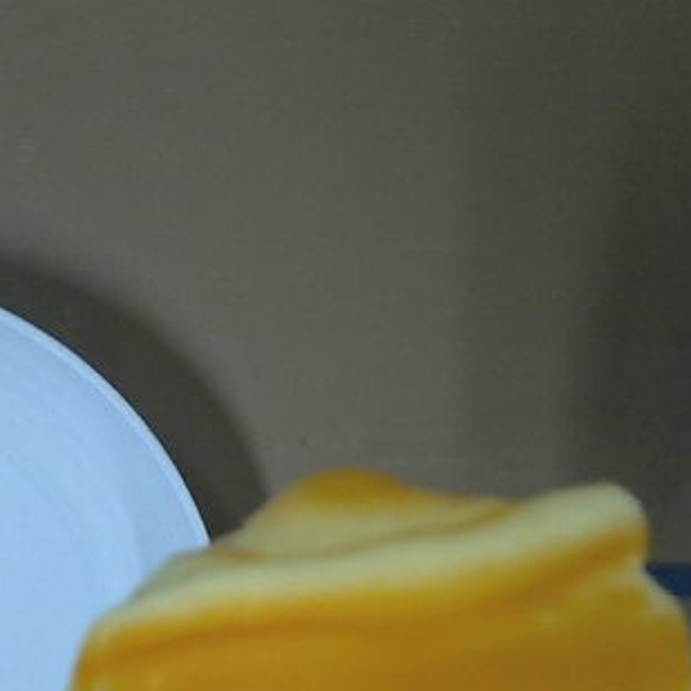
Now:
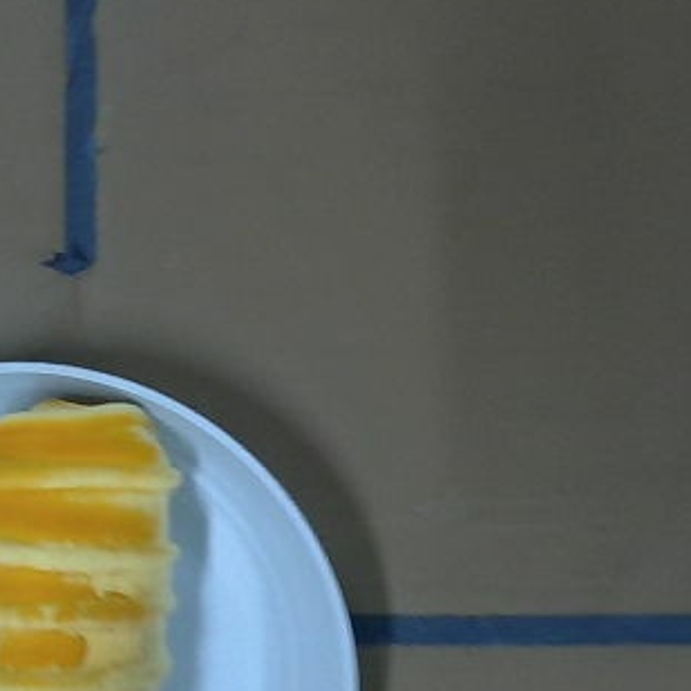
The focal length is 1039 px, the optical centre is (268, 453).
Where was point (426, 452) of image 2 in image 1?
[314, 376]
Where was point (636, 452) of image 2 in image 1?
[552, 380]
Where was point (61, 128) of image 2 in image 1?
out of view
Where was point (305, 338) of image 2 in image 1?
[177, 244]
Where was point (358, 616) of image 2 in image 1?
hidden
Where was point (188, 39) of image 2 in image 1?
out of view
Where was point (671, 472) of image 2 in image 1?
[592, 403]
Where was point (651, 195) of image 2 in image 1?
[579, 79]
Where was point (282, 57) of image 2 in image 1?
out of view
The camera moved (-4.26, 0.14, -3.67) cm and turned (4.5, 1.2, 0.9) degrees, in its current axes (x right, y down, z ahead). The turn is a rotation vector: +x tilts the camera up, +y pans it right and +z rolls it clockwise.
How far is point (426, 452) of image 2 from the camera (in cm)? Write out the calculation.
Match in image 1: (314, 376)
Lens distortion: small
Corrected for the turn = (314, 376) rotated by (-4.5, -1.2, -0.9) degrees = (292, 457)
Disparity in x = 292 − 426 = -134 px
Pixels from centre = 292 − 268 = 24 px
Depth = (focal length × move right − pixels from centre × move ahead) ÷ disparity = (1039 × (-4.26) − 24 × (-3.67)) ÷ (-134) = (-4426.14 − (-88.08)) ÷ (-134) = -4338.06 ÷ (-134) = 32.4 cm
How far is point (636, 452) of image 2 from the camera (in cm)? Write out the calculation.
Match in image 1: (552, 380)
Lens distortion: small
Corrected for the turn = (552, 380) rotated by (-4.5, -1.2, -0.9) degrees = (528, 458)
Disparity in x = 528 − 636 = -108 px
Pixels from centre = 528 − 268 = 260 px
Depth = (focal length × move right − pixels from centre × move ahead) ÷ disparity = (1039 × (-4.26) − 260 × (-3.67)) ÷ (-108) = (-4426.14 − (-954.2)) ÷ (-108) = -3471.94 ÷ (-108) = 32.1 cm
